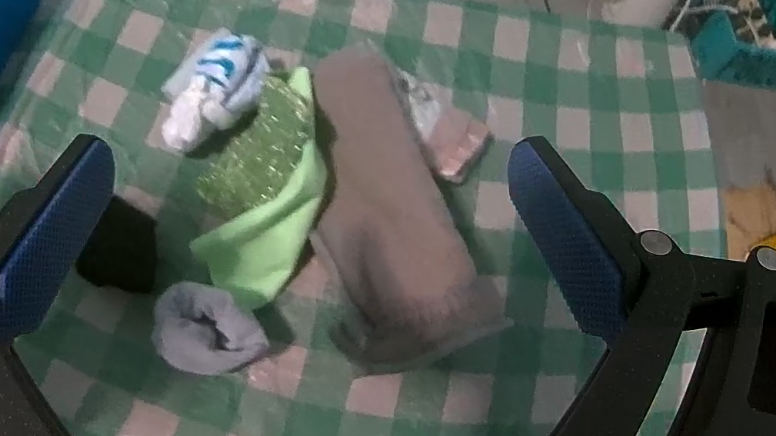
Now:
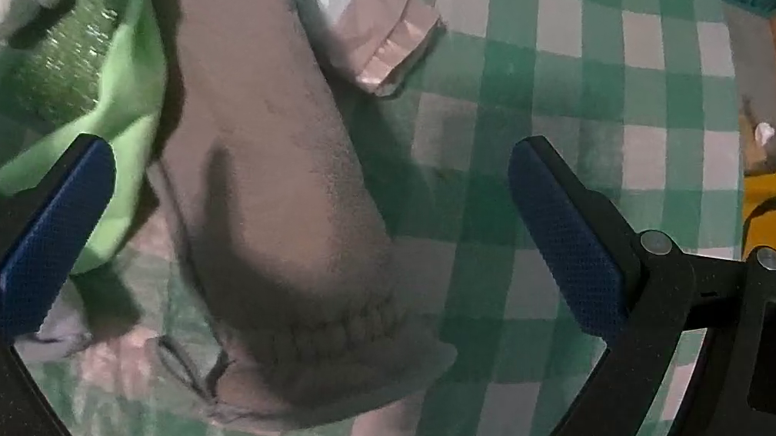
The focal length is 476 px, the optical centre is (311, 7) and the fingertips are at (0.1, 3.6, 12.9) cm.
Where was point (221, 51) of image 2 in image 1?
[368, 157]
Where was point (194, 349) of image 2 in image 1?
[333, 359]
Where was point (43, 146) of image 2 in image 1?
[227, 226]
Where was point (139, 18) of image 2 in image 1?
[314, 138]
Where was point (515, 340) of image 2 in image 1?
[553, 344]
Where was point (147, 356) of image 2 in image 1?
[298, 366]
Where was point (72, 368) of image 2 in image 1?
[240, 379]
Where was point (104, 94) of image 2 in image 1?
[292, 186]
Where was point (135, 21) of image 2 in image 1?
[313, 140]
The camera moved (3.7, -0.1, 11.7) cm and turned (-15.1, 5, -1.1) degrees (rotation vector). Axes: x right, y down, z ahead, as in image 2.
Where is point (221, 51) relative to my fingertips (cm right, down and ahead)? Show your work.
In image 1: (368, 157)
Lens distortion: small
Without the rotation = (368, 157) rotated by (15.1, -5, 1.1) degrees = (323, 27)
Shift in x = 323 - 221 = 102 px
Pixels from centre = 323 - 311 = 12 px
Depth = (focal length * move right - pixels from centre * move ahead) / shift = (476 * 3.7 - 12 * 11.7) / 102 = (1761.2 - 140.4) / 102 = 1620.8 / 102 = 15.9 cm
Right of the camera = (x - centre x) * depth / focal length = (221 - 311) * 15.9 / 476 = -3.0 cm
Down from the camera = (y - centre y) * depth / focal length = (51 - 7) * 15.9 / 476 = 1.5 cm
Offset = (right, down, depth) - fingertips = (-3.0, 1.5, 15.9) - (0.1, 3.6, 12.9) = (-3.1, -2.1, 3.0) cm
If I closed now, would that point be between the fingertips? no
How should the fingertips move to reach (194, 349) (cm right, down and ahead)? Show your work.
In image 1: (333, 359)
Lens distortion: too large to triangulate
Estimated depth: about 15.8 cm
Right of the camera: about -5.0 cm
Down from the camera: about 14.4 cm
Offset = (right, down, depth) - fingertips = (-5.0, 14.4, 15.8) - (0.1, 3.6, 12.9) = (-5.1, 10.8, 2.9) cm
If I closed now, would that point be between the fingertips? no
